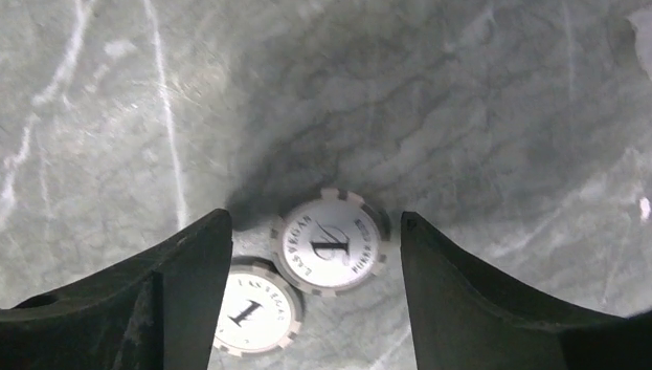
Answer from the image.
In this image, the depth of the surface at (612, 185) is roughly 14.6 cm.
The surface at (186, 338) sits 10.6 cm from the camera.
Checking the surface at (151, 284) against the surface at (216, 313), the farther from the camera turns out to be the surface at (216, 313).
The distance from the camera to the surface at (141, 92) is 13.9 cm.
